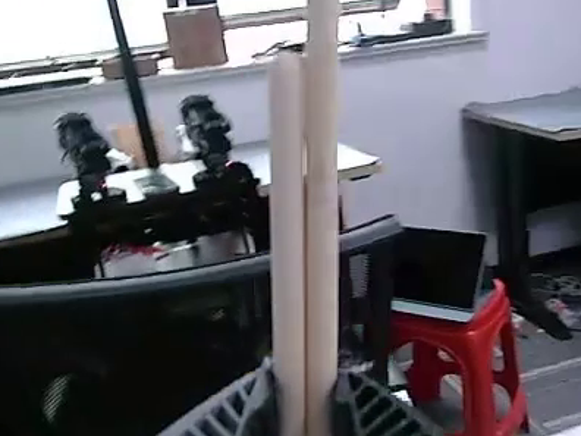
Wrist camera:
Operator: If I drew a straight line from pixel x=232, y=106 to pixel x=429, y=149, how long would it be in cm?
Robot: 77 centimetres
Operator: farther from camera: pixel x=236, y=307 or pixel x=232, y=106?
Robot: Pixel x=232, y=106
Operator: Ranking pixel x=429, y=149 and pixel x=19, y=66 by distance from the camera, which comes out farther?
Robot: Pixel x=429, y=149
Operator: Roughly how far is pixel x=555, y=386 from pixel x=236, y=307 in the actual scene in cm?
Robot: 165 centimetres
